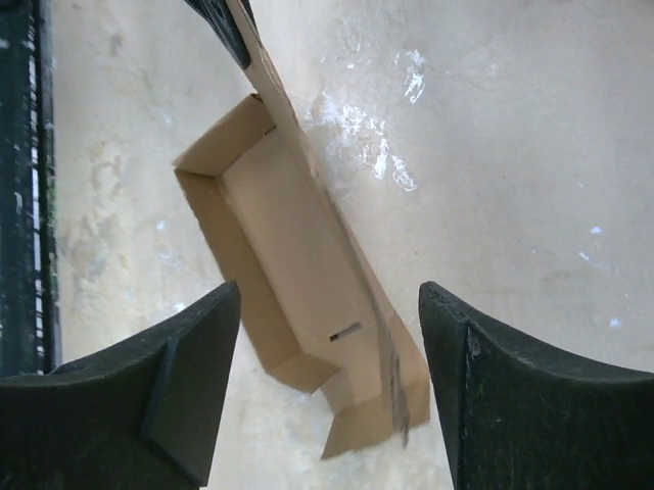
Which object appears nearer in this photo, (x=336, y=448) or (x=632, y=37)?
(x=336, y=448)

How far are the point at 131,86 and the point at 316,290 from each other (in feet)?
0.854

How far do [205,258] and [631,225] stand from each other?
340 millimetres

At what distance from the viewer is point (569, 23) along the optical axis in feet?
1.019

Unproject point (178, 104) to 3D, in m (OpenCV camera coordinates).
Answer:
(-0.142, -0.133, 0.364)

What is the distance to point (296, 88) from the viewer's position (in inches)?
13.60

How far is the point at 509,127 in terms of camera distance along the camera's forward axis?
0.314m

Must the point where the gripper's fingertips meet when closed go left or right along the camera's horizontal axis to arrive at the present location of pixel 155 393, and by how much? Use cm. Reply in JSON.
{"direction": "left", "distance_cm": 3.6}

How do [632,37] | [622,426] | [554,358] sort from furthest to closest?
[632,37]
[554,358]
[622,426]

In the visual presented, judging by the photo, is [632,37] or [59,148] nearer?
[632,37]

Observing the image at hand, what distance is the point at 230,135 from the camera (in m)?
0.312

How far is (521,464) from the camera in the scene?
0.255 feet

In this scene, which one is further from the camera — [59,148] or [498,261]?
[59,148]

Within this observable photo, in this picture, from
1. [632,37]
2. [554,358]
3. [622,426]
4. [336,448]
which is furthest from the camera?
[632,37]

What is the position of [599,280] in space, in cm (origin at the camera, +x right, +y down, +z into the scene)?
(19.9, 2.2, 29.8)

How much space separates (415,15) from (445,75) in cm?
5.8

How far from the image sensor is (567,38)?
31.0 cm

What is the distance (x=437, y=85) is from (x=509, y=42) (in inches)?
2.54

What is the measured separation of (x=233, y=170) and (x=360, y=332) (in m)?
0.175

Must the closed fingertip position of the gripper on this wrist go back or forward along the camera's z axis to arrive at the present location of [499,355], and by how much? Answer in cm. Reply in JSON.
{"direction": "back", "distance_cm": 6.3}

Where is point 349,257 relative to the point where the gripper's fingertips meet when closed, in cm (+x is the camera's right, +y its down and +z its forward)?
(1.4, -1.0, 17.5)

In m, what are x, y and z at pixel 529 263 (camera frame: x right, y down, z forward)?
(0.151, 0.010, 0.307)

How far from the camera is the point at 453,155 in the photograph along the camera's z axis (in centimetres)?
32.0

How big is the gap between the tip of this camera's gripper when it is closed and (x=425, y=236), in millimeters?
189

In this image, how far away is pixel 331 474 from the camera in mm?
323

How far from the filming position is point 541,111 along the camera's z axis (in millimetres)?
311

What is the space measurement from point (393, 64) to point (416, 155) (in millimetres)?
80
